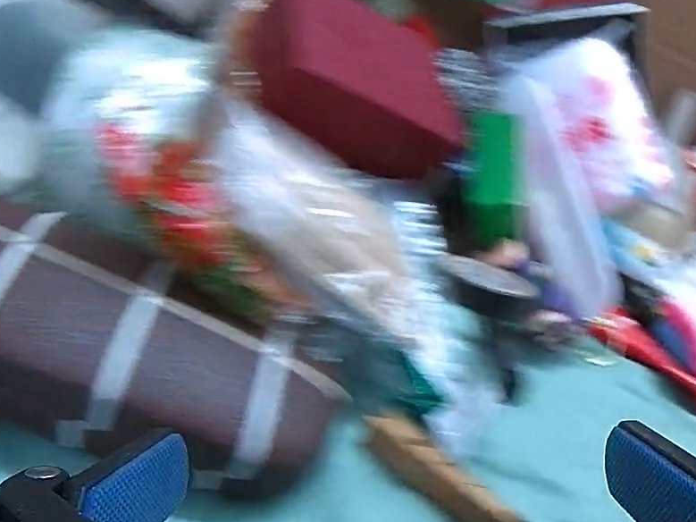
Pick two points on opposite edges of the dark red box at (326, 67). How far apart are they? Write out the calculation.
Actual span ≈ 11.0 cm
Endpoints: (234, 26), (467, 131)
Span in pixels = sqrt((467 - 234)^2 + (131 - 26)^2) = 256 px
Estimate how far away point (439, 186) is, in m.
0.284
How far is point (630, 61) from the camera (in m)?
0.385
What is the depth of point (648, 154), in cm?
34.9
